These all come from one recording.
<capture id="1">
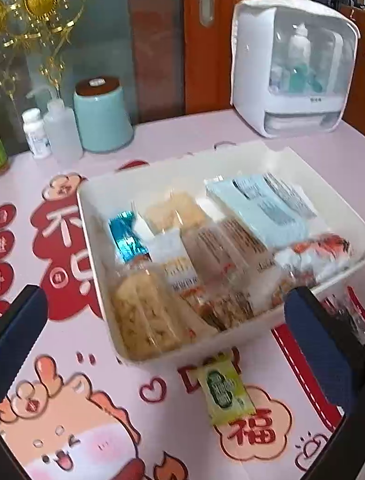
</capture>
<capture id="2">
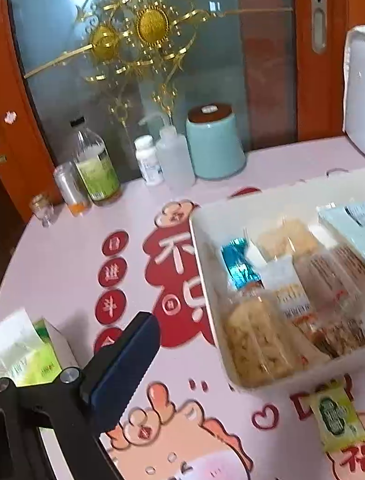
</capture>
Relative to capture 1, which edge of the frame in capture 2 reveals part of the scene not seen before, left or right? left
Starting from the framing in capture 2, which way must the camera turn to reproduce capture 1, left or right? right
